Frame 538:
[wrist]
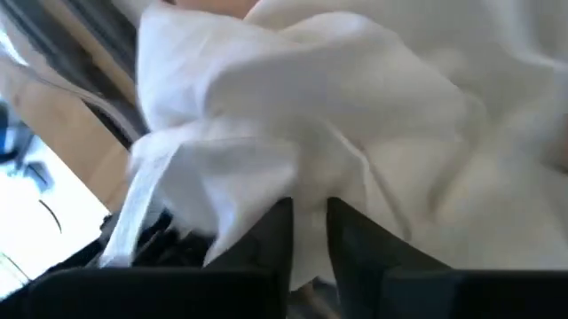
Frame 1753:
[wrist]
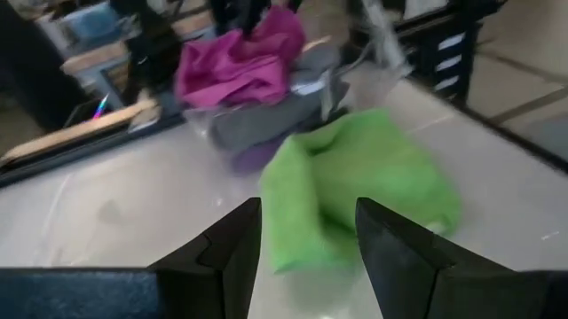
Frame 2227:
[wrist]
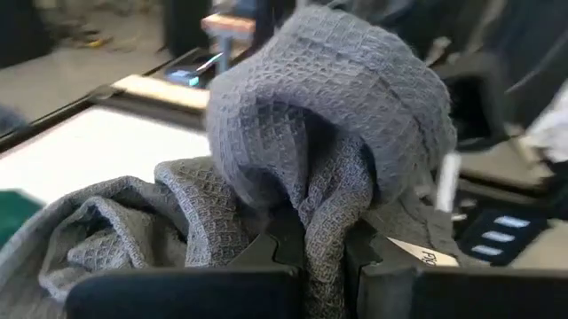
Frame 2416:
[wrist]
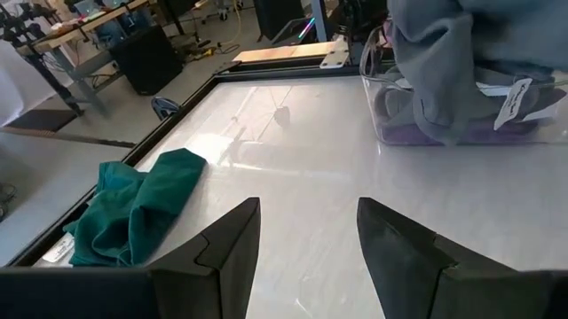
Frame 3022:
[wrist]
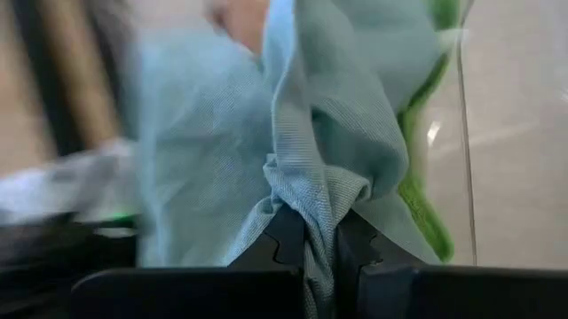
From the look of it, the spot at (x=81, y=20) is 0.237 m from the camera.
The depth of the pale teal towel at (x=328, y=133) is 0.108 m.
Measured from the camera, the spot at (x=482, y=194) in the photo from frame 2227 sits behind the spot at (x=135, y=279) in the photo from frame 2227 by 0.506 m.
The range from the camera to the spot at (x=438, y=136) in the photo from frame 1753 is 0.331 m.
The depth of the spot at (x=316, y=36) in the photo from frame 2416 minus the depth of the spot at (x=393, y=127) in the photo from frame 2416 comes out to 1.361 m.
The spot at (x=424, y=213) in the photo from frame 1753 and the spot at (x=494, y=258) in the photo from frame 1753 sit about 0.058 m from each other.
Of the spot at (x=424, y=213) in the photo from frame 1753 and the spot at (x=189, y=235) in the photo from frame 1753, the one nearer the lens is the spot at (x=424, y=213) in the photo from frame 1753.
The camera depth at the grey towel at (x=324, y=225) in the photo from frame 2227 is 0.079 m.
